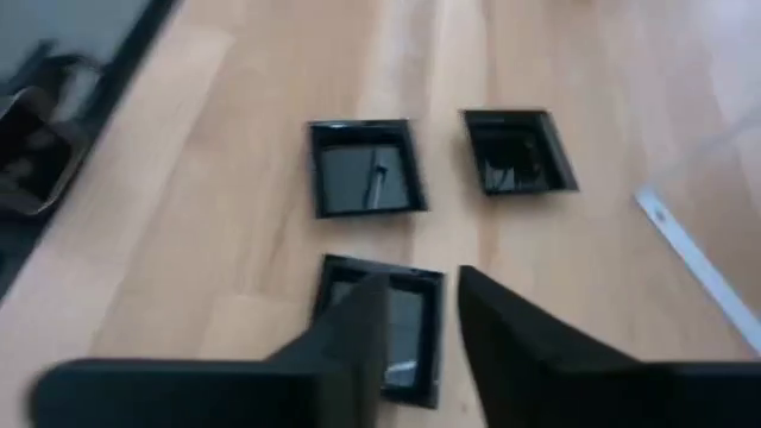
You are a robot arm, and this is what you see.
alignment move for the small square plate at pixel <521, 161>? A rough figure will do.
right by 76mm, then up by 3mm
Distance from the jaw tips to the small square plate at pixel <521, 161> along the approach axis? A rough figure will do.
140mm
